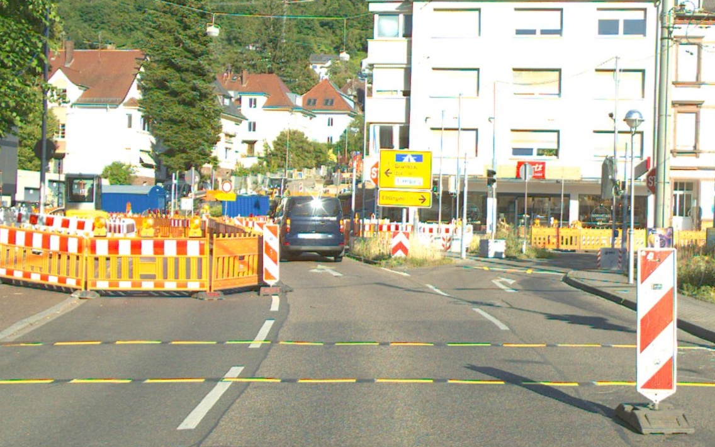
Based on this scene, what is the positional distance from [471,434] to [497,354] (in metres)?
4.06

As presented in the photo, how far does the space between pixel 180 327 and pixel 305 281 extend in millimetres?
9486

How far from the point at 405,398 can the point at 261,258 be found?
1215cm

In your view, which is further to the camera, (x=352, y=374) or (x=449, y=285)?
(x=449, y=285)

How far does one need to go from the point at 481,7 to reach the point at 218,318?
131ft

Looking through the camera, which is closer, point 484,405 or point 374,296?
point 484,405

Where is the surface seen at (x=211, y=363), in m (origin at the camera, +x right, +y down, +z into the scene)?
(-1.46, 1.35, 10.46)

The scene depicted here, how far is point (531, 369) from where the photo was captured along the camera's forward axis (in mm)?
10009

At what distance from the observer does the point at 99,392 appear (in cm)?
886

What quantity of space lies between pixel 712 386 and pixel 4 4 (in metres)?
16.1

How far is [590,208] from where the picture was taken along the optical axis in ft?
181

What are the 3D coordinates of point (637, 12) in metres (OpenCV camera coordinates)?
(14.16, -10.21, 50.42)

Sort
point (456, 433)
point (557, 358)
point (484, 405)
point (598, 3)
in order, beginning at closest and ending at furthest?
point (456, 433) < point (484, 405) < point (557, 358) < point (598, 3)

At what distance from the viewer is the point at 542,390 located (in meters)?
8.95

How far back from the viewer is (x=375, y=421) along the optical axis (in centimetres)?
745

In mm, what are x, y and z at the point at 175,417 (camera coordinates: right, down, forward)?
(-1343, 1372, 7735)

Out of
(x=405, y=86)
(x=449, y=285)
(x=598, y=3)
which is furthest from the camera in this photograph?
(x=405, y=86)

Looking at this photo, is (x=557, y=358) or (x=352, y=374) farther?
(x=557, y=358)

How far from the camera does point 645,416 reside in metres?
7.29

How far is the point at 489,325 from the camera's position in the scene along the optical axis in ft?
46.0

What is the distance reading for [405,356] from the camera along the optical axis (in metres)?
11.0

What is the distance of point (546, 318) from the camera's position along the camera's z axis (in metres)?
15.0

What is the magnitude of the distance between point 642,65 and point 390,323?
129ft
